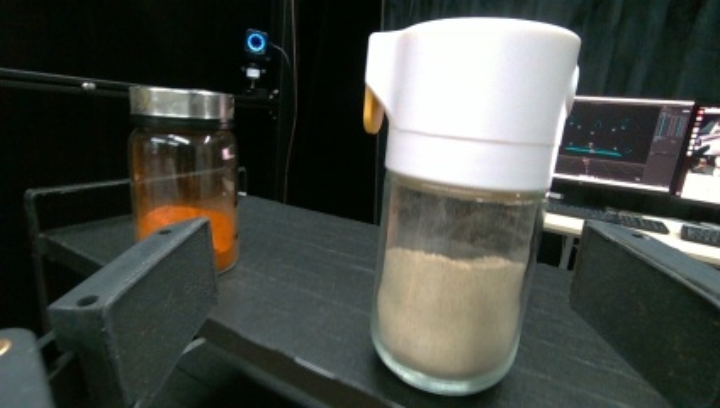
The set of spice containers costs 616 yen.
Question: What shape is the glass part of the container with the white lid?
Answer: It is roughly cylindrical.

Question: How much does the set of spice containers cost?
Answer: 616 yen

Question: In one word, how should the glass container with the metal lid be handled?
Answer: Gently

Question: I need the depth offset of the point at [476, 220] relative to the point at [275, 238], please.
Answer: About -16.5 cm

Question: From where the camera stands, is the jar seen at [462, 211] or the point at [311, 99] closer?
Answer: The jar seen at [462, 211]

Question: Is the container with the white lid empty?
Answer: No, it isn't.

